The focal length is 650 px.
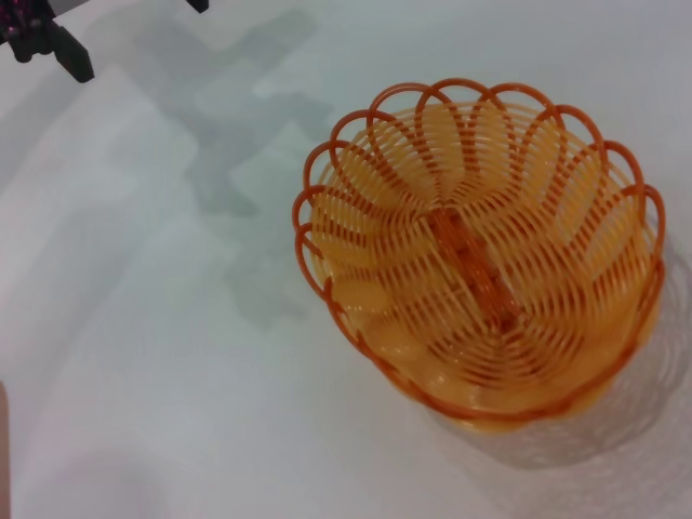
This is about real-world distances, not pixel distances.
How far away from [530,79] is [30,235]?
337 mm

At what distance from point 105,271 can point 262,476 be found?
0.581ft

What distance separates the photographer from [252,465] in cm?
29.3

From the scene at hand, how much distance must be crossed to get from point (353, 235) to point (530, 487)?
13.7 centimetres

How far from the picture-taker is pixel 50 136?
50.7 cm

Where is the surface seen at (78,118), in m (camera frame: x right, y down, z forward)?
(-0.214, -0.111, 0.513)

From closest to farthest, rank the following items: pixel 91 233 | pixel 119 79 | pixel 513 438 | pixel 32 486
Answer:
1. pixel 513 438
2. pixel 32 486
3. pixel 91 233
4. pixel 119 79

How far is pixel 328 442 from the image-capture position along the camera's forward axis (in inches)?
11.44

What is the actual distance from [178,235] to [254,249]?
56 millimetres

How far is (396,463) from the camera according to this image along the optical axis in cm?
27.7

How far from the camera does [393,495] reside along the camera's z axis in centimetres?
26.9

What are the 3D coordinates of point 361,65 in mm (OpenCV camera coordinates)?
(6, -137, 459)

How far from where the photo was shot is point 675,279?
29.7 centimetres

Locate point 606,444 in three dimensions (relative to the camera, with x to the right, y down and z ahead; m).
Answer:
(0.099, 0.072, 0.260)

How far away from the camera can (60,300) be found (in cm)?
39.2

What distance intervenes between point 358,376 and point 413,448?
0.146ft

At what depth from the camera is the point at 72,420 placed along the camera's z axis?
335 mm

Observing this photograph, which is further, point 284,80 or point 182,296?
point 284,80

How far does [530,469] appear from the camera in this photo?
262 mm

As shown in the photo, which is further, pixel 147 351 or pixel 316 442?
pixel 147 351

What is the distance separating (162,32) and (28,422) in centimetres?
35.5

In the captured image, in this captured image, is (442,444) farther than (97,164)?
No

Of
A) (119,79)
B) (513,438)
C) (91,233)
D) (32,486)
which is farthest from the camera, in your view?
(119,79)
